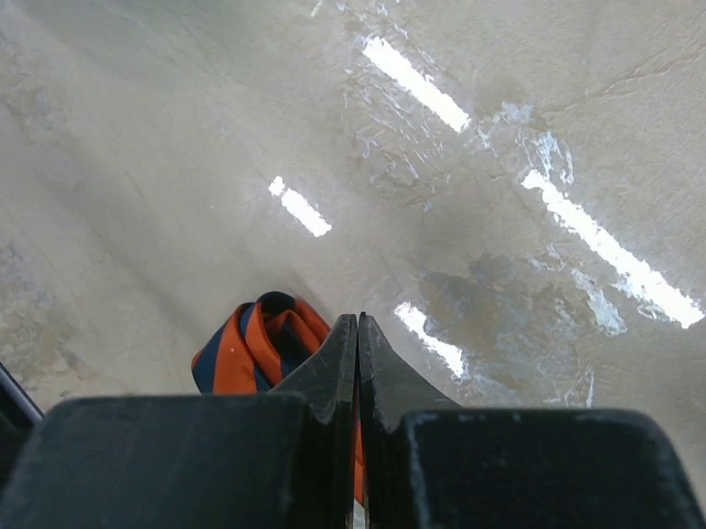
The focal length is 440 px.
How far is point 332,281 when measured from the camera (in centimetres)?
22.7

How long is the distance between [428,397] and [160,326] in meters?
0.231

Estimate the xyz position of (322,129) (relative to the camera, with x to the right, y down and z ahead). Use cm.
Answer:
(-2.0, -7.1, 21.8)

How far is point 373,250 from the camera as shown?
218mm

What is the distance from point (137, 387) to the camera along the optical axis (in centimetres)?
28.0

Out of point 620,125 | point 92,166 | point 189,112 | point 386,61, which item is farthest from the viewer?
point 92,166

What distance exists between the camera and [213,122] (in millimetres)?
237

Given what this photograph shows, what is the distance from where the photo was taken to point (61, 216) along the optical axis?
0.281 m

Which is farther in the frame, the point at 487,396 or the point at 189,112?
the point at 189,112

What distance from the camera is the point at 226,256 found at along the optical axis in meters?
0.245

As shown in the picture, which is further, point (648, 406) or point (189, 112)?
point (189, 112)

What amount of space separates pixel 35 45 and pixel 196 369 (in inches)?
9.18

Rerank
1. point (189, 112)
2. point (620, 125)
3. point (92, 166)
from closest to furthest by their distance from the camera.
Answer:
1. point (620, 125)
2. point (189, 112)
3. point (92, 166)

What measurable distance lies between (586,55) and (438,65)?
0.201 feet

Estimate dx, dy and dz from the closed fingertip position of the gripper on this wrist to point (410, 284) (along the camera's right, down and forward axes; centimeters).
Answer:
(2.6, -1.1, 6.5)

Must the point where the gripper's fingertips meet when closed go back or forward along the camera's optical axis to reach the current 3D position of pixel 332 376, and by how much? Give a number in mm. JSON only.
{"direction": "back", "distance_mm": 58}

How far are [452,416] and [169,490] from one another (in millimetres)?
21

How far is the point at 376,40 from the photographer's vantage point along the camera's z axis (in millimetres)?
204

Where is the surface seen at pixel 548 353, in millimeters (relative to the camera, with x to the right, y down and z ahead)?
(86, 38, 198)

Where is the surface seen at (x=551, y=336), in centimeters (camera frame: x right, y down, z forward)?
(8.6, 3.0, 19.7)

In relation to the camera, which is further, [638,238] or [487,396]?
[487,396]

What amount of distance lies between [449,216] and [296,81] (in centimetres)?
10.4

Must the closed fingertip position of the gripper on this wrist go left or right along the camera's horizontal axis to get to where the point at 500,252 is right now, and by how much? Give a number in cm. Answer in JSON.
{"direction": "right", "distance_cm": 6.5}

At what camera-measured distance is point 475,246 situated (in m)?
0.202

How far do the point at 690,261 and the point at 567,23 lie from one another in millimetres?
111

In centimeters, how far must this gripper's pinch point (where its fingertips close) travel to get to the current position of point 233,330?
8.2

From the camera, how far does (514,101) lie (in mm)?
189
